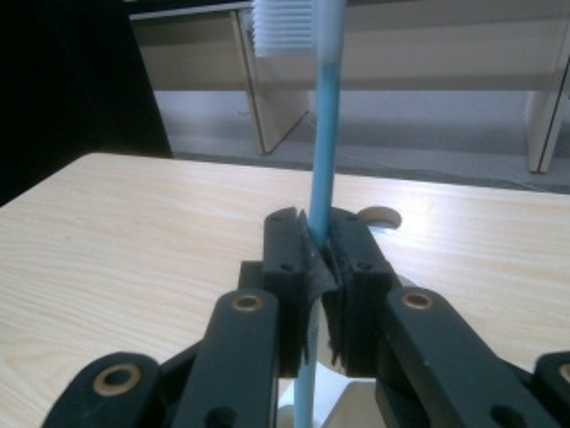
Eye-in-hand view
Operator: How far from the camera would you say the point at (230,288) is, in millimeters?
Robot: Somewhere near 372 millimeters.
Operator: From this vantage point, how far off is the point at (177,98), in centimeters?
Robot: Roughly 284.5 centimeters.
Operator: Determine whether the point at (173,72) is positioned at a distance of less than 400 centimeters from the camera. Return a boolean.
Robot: True
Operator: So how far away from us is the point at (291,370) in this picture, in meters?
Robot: The point at (291,370) sits about 0.081 meters away.
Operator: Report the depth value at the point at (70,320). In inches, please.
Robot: That's 14.5 inches.
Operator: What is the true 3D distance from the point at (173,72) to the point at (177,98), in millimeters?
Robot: They're about 1076 millimeters apart.
